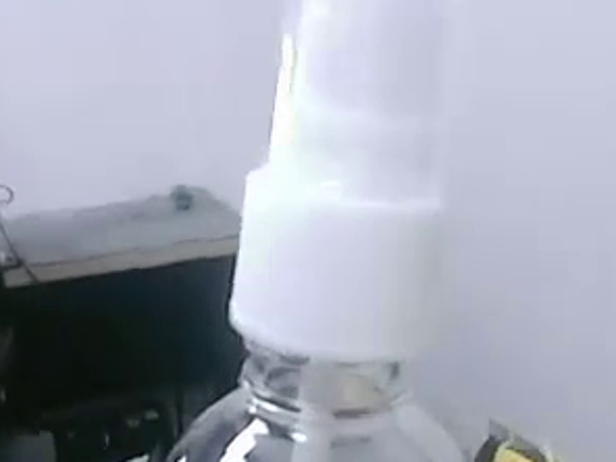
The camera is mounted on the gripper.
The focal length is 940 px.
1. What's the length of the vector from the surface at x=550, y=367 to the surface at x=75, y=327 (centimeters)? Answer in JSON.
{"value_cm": 73.3}
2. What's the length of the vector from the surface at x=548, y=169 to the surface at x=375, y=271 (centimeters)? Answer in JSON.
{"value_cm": 107.8}
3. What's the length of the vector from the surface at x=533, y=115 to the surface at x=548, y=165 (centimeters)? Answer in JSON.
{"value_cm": 6.3}
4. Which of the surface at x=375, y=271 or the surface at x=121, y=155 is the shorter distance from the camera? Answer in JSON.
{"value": "surface at x=375, y=271"}
